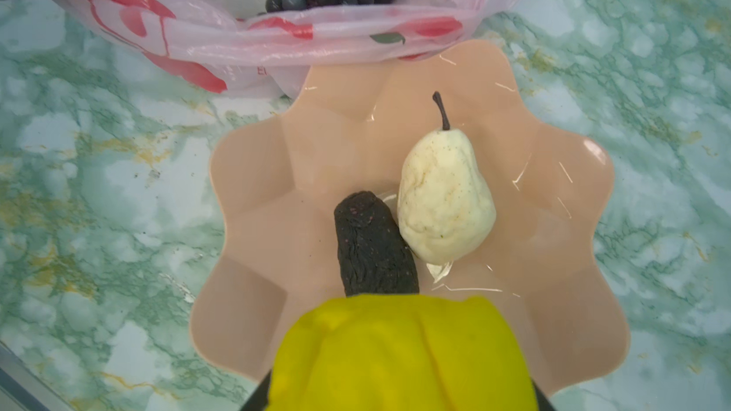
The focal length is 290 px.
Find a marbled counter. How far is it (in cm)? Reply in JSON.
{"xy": [84, 200], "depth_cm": 23.6}
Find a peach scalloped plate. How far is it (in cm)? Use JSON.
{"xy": [554, 245], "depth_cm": 19.8}
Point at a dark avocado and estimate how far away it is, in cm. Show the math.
Pixel: (374, 250)
Opposite edges: (337, 249), (404, 240)
Apparent size = sqrt((404 - 337)^2 + (249 - 240)^2) = 68 px
Real size: about 4.1 cm
Distance from the camera = focal length * real size / apparent size = 290 * 4.1 / 68 = 17.5 cm
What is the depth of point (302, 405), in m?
0.06
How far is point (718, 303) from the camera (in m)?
0.23
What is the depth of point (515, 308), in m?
0.21
